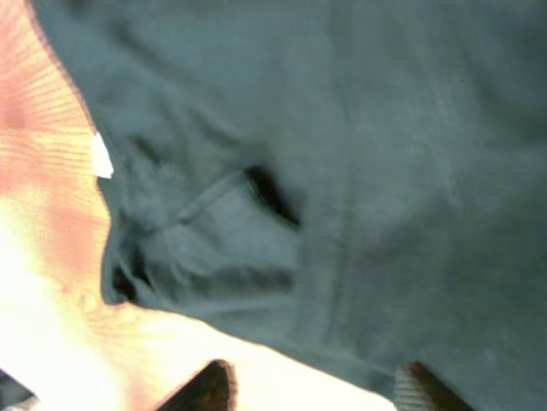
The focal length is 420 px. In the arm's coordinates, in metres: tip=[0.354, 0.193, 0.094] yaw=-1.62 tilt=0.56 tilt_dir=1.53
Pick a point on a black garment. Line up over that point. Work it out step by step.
Black garment: pixel (419, 185)
Where the gripper would land: (447, 227)
Error right in the picture ≈ -0.014 m
Error up in the picture ≈ 0.015 m
Picture right, in the arm's axes = (cos(yaw), sin(yaw)) = (cos(-1.62), sin(-1.62)) = (-0.049, -0.999)
Picture up, in the arm's axes = (-sin(yaw), cos(yaw)) = (0.999, -0.049)
Move = error right × picture right + error up × picture up = -0.014 × (-0.049, -0.999) + 0.015 × (0.999, -0.049) = (0.016, 0.013) m
Target = tip + move = (0.354, 0.193) + (0.016, 0.013) = (0.370, 0.206) m
Length of the move = √(0.016² + 0.013²) = 0.021 m
Lined up already (within 0.02 m)? 0.021 ≥ 0.02, so no
